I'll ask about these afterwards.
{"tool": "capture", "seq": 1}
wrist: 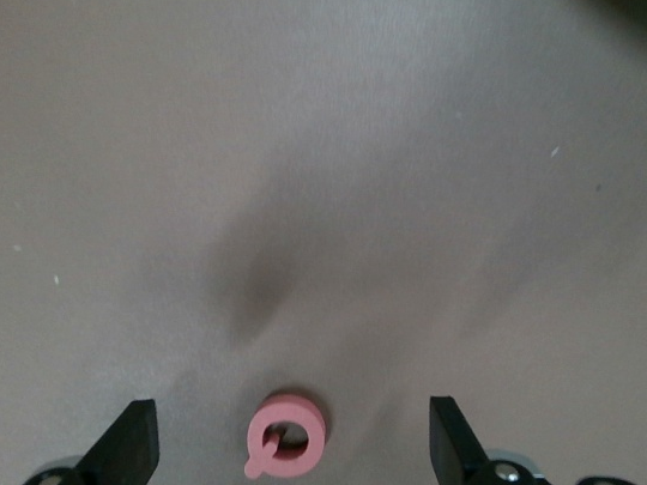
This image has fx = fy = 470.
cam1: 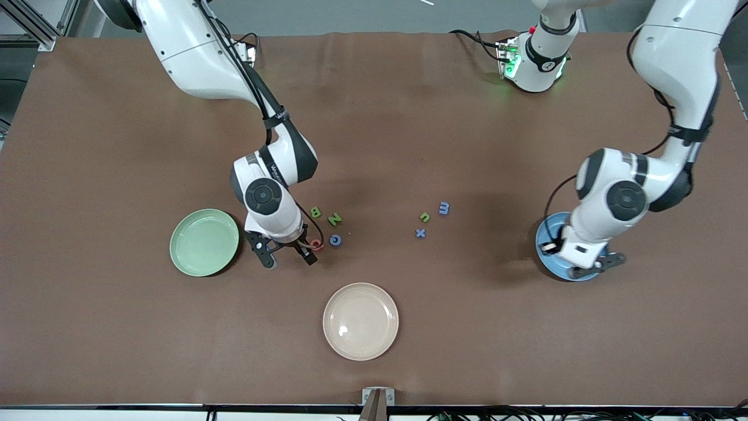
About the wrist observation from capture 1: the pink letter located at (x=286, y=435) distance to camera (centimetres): 19.8
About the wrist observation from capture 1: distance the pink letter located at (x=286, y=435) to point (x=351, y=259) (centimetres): 8.1
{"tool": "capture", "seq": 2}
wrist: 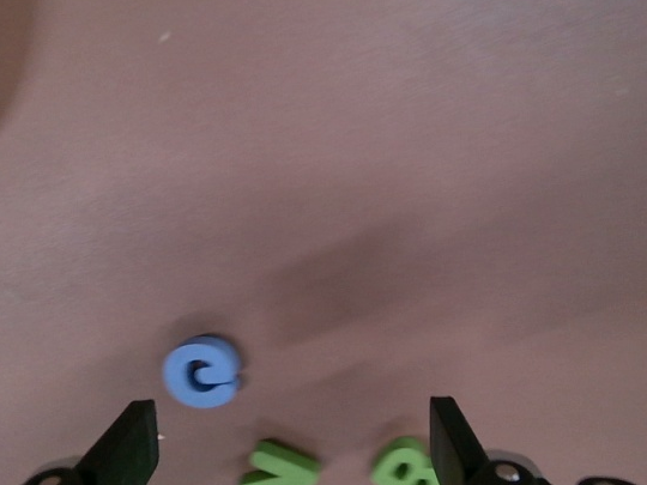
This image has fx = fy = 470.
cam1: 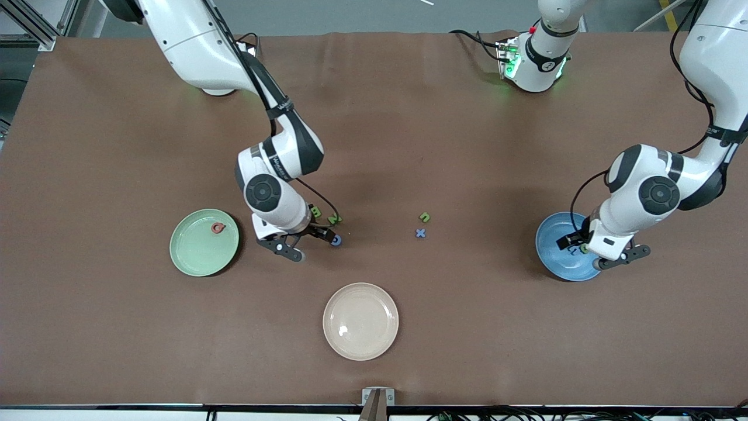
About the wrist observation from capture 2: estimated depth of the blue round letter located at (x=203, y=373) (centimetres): 20.1
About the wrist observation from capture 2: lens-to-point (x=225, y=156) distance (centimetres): 18.5
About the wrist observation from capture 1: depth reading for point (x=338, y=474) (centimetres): 19.9
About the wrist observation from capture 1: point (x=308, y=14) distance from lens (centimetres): 17.6
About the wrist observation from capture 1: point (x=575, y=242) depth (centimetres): 18.5
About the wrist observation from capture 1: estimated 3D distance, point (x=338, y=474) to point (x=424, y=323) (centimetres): 7.6
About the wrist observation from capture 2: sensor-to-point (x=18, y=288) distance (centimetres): 20.3
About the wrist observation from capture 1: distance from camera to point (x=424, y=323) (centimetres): 19.0
